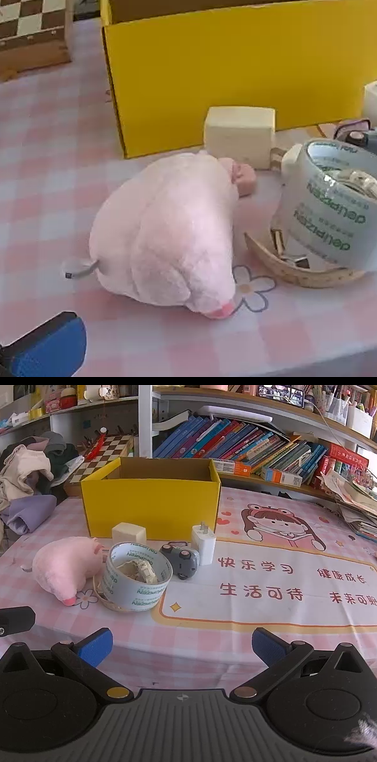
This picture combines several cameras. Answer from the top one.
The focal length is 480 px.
Planning a pinch grasp on the cream block at (239, 133): how wide is it?
[a] 4.5 inches [b] 2.2 inches [c] 9.3 inches
Answer: [b]
How wide does the pink plush toy at (169, 235) measure?
[a] 4.3 inches [b] 6.4 inches [c] 2.9 inches [d] 9.5 inches
Answer: [c]
Would you say the cream block at (239, 133) or the pink plush toy at (169, 235) is farther from the camera?
[a] the cream block [b] the pink plush toy
Answer: [a]
